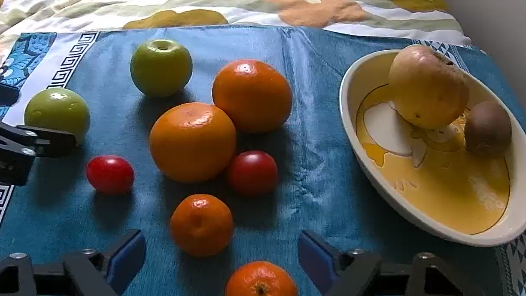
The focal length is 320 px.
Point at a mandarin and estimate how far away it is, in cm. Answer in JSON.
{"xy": [249, 90], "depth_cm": 21.6}
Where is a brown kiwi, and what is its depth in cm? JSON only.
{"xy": [488, 123], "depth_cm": 19.8}
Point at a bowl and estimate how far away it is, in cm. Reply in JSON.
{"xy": [366, 74], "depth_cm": 25.1}
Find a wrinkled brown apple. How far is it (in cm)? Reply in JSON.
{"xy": [430, 88], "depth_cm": 19.6}
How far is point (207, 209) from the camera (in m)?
0.18
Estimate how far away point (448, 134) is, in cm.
23.3
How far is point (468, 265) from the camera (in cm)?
16.8
